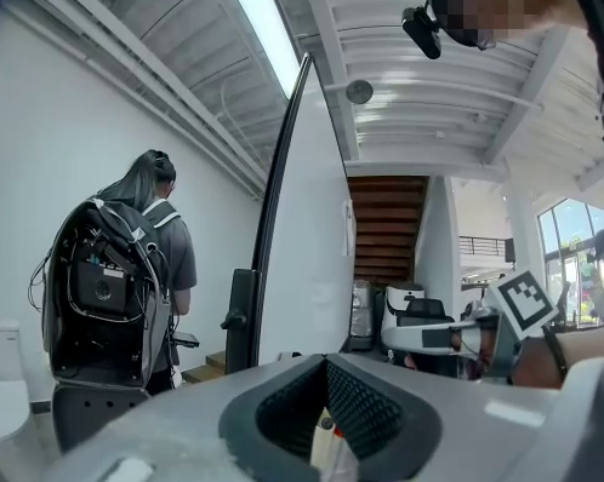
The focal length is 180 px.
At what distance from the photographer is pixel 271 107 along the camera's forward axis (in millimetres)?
1752

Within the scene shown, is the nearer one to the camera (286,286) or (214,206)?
(286,286)

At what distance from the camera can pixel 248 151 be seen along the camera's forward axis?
7.569 ft

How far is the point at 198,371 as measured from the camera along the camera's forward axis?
5.386 ft

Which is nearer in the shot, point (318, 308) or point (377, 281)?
point (318, 308)

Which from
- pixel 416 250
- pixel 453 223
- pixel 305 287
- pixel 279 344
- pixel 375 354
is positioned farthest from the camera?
pixel 416 250

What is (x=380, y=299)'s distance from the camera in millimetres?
2799

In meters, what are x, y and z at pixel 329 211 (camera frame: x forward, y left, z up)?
(0.561, -0.084, 0.093)

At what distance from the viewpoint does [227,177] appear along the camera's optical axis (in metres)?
2.573

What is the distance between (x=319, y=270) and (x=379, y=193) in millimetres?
2480

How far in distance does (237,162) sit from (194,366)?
100.57 inches

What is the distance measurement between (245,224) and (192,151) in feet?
4.367

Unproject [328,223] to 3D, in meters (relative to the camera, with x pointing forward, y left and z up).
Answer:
(0.554, -0.079, 0.054)

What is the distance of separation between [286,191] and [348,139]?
1909 mm

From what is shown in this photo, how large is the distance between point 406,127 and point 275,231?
2.230 meters

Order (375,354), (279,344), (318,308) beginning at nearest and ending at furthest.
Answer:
(279,344) → (318,308) → (375,354)

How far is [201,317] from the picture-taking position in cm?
202.4

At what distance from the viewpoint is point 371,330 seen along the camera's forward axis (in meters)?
2.388

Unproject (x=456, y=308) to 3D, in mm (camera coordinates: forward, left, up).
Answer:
(1477, -1639, -689)

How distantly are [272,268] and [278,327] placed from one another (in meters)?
0.092

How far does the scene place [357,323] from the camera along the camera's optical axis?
2.451 meters

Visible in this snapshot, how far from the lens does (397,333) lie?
163 mm

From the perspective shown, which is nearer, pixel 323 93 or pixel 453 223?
pixel 323 93
